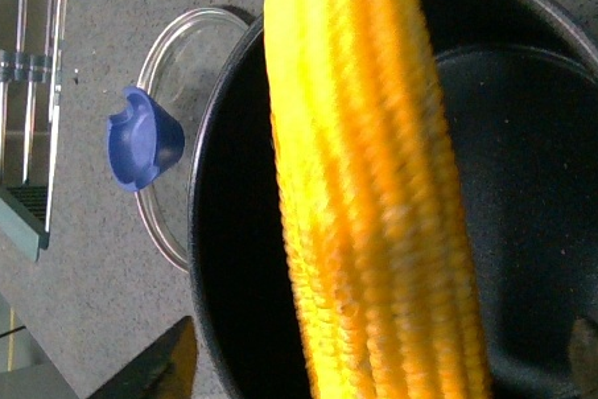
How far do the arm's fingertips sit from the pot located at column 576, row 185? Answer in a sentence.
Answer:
The separation between the fingertips and the pot measures 11.9 cm.
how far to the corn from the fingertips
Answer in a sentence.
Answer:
The Euclidean distance from the gripper fingertips to the corn is 3.4 cm.
